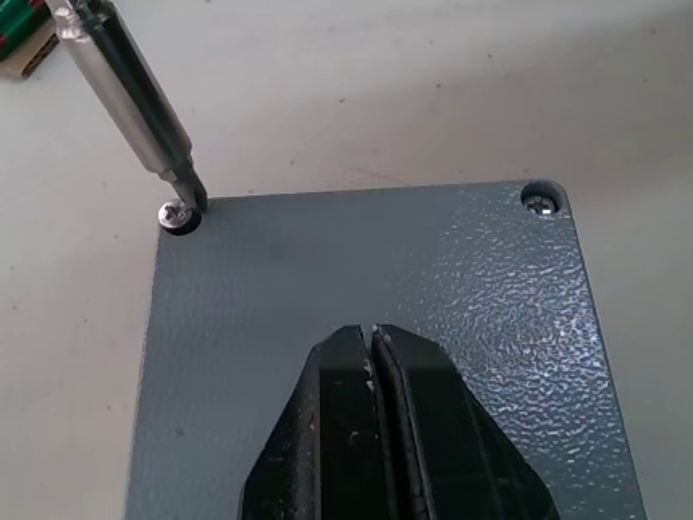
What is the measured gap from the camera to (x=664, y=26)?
8.79 inches

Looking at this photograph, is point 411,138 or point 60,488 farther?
point 411,138

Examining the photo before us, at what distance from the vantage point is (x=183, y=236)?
4.53 inches

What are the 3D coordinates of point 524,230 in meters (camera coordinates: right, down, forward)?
(0.032, -0.005, 0.119)

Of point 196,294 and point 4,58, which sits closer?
point 196,294

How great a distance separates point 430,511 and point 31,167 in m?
0.18

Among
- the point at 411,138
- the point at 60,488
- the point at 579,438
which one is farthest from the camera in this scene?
the point at 411,138

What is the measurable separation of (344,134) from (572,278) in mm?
106

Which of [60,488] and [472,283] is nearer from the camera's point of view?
[472,283]

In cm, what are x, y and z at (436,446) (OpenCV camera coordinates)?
(0.9, 2.0, 6.6)

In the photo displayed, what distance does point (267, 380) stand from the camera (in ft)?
0.34

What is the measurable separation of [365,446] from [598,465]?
47 millimetres

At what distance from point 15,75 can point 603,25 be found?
0.672 ft

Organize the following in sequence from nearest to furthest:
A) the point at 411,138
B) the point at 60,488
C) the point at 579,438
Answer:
the point at 579,438, the point at 60,488, the point at 411,138

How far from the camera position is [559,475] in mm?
94

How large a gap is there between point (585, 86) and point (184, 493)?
17.9 centimetres

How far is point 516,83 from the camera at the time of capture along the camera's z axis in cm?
21.1

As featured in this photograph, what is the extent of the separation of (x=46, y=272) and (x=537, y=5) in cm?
18.7

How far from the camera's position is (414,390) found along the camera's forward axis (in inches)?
2.97

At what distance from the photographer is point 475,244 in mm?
117

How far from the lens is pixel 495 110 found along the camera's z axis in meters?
0.20

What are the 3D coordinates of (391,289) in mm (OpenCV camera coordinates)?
(8, 5, 112)

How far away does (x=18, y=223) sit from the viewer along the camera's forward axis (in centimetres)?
18.8
